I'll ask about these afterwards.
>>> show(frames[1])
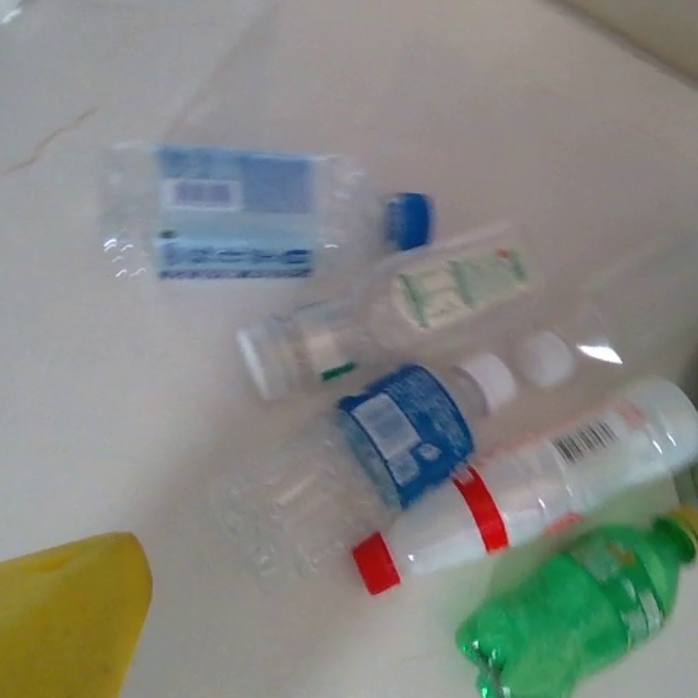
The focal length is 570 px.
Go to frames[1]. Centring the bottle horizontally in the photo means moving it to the left.
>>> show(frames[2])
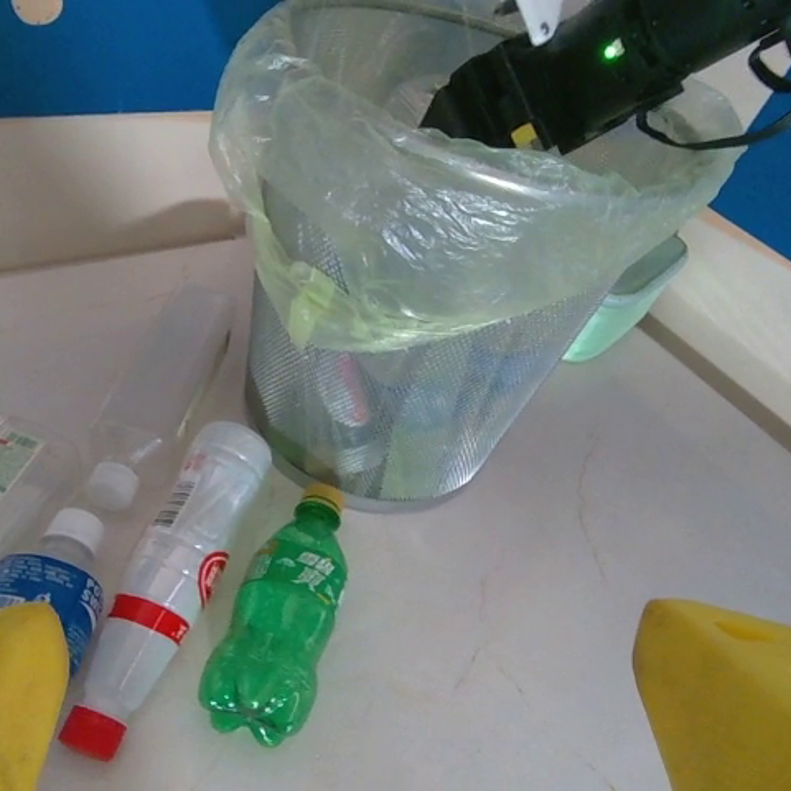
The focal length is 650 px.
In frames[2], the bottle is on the left.
